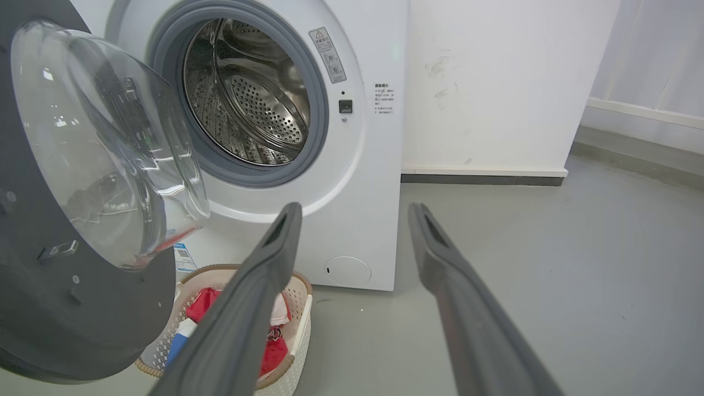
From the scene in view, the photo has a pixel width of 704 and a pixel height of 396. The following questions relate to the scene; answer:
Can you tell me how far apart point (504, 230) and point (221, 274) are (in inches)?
33.48

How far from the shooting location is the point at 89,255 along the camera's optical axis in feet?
0.69

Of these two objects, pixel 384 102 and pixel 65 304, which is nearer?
pixel 65 304

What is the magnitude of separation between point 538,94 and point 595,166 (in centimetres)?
56.6

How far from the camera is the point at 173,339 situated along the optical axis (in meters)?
0.50

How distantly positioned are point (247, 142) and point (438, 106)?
0.67 metres

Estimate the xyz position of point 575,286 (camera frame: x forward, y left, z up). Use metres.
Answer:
(0.690, -0.590, -0.236)

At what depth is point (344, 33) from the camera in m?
0.39

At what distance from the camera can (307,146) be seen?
510mm

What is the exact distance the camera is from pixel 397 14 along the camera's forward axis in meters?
0.36

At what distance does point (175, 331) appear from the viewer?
54.0cm

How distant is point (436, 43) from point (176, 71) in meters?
0.76

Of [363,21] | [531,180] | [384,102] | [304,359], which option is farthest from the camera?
[531,180]

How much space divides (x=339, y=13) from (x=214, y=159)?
38.9 cm

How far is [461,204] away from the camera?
3.364ft

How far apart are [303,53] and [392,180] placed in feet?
0.85

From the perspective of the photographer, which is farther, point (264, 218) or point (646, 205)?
point (646, 205)

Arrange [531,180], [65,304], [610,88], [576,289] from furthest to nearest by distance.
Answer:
[610,88], [531,180], [576,289], [65,304]

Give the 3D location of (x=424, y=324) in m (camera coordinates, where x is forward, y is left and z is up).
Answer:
(0.631, -0.176, -0.301)

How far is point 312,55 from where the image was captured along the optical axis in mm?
425

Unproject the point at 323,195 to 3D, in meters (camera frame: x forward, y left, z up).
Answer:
(0.560, 0.053, 0.001)

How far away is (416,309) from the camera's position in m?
0.67

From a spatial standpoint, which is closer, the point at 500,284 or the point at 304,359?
the point at 304,359
